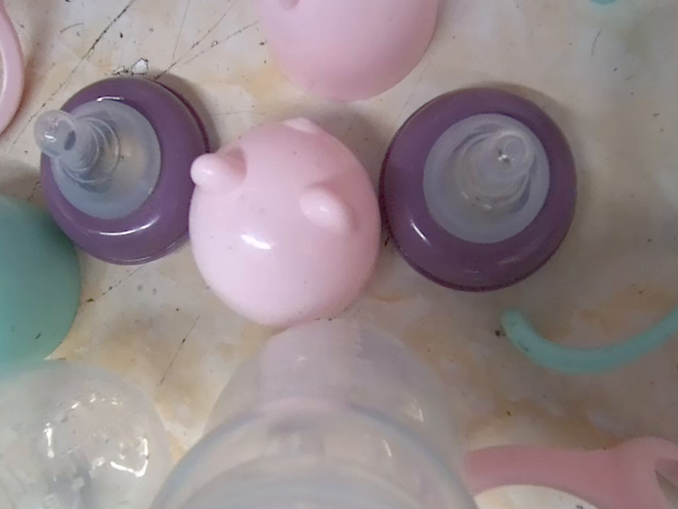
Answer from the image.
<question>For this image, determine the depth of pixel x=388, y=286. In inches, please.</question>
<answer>7.6</answer>
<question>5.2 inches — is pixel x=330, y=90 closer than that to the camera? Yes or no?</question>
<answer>no</answer>
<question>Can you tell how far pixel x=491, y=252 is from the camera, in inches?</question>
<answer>6.8</answer>
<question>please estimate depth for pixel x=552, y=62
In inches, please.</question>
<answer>7.8</answer>
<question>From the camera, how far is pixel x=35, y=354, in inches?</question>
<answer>7.3</answer>
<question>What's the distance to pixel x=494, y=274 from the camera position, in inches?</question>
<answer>6.9</answer>
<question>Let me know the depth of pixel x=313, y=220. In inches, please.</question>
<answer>5.8</answer>
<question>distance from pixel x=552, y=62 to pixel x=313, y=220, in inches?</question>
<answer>4.5</answer>
